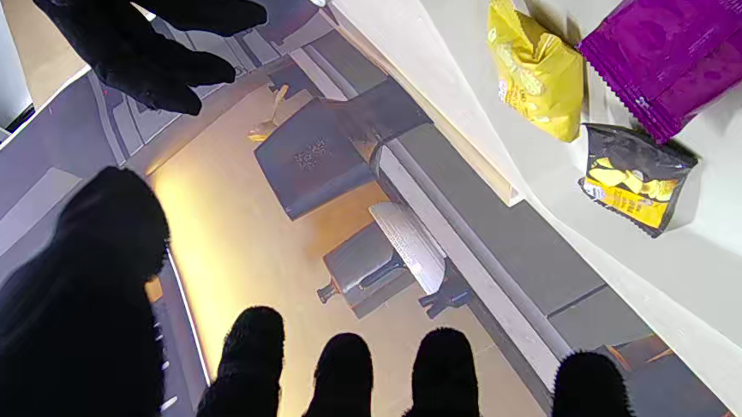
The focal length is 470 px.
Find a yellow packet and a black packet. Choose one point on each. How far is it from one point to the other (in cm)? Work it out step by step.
Yellow packet: pixel (538, 73), depth ~ 25.0 cm
Black packet: pixel (635, 180), depth ~ 25.1 cm
Difference across the image ~ 7.8 cm
Depth difference = 25.1 - 25.0 = 0.1 cm
Distance = sqrt(difference across the image**2 + depth difference**2) = sqrt(7.8**2 + 0.1**2) = 7.8 cm
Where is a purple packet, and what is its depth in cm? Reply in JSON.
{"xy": [703, 21], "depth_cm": 15.5}
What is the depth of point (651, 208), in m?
0.26
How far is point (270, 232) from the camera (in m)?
0.69
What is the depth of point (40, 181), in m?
1.00
